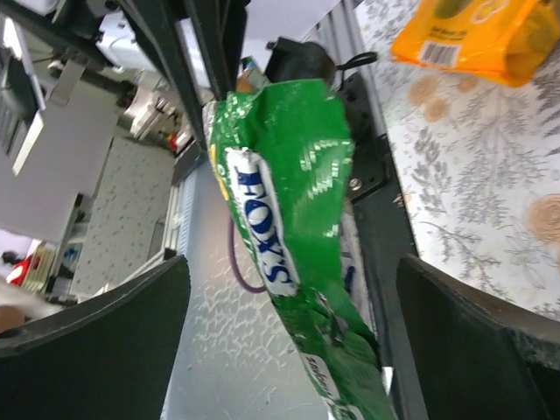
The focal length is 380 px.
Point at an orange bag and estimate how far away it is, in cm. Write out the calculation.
Position in the image: (488, 38)
Endpoints: (394, 43), (556, 43)
Apparent size = 556 − 394 = 162 px
Real size ≈ 14.4 cm
Distance = focal length × real size ÷ apparent size = 380 × 14.4 ÷ 162 = 33.8 cm
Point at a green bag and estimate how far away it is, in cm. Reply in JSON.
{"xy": [276, 129], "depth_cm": 9.0}
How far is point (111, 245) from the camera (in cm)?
210.4
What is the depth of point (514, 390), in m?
0.07
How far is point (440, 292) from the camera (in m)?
0.10
